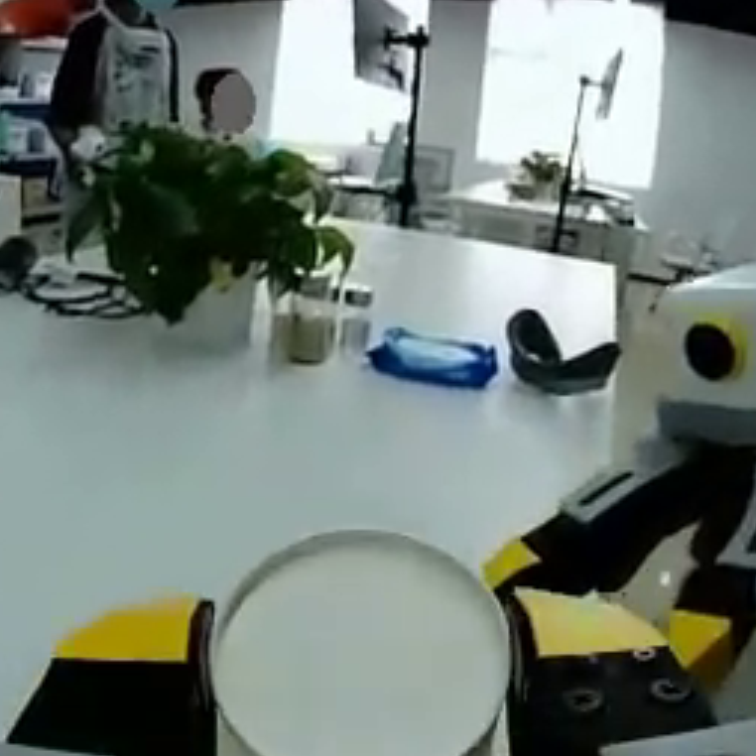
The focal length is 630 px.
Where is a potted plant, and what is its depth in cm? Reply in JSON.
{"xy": [200, 218], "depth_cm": 75.3}
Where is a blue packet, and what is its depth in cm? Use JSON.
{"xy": [406, 352], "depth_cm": 84.3}
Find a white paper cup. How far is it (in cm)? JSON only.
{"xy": [358, 650], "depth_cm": 9.4}
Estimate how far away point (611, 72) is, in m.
2.63
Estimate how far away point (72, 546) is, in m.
0.43
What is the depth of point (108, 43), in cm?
151.9
